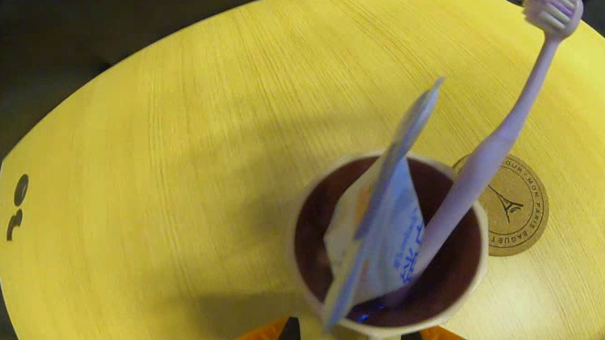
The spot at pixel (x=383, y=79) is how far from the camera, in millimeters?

approx. 255 millimeters

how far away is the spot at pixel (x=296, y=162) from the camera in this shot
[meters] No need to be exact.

approx. 0.23 meters

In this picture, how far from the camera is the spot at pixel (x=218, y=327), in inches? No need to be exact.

approx. 7 inches

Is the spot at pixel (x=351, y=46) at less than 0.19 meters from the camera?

no

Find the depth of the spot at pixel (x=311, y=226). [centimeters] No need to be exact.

approx. 11 centimeters

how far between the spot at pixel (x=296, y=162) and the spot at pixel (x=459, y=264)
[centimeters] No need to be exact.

approx. 16 centimeters

